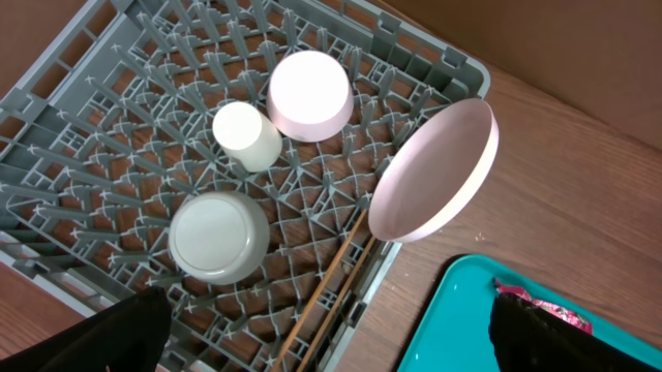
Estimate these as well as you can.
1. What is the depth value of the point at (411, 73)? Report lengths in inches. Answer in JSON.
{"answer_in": 19.8}
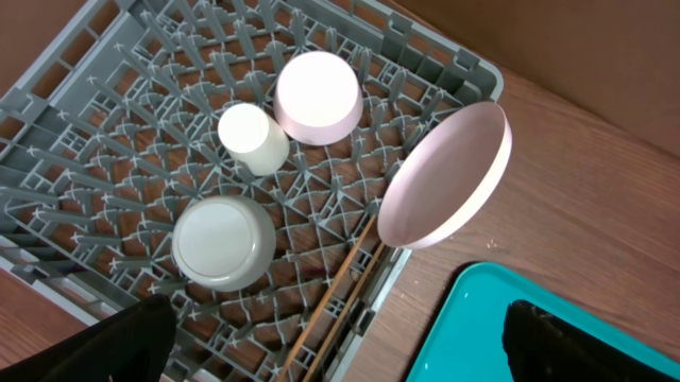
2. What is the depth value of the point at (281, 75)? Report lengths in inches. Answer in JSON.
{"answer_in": 16.4}
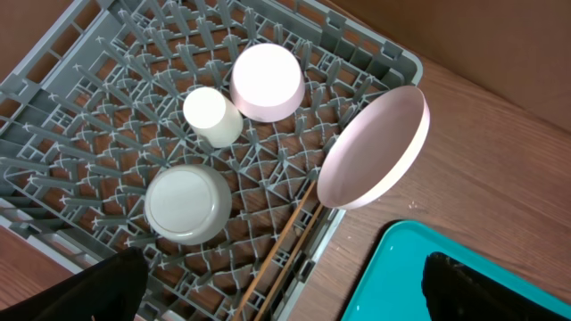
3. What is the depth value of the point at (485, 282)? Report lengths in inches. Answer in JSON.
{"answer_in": 2.8}
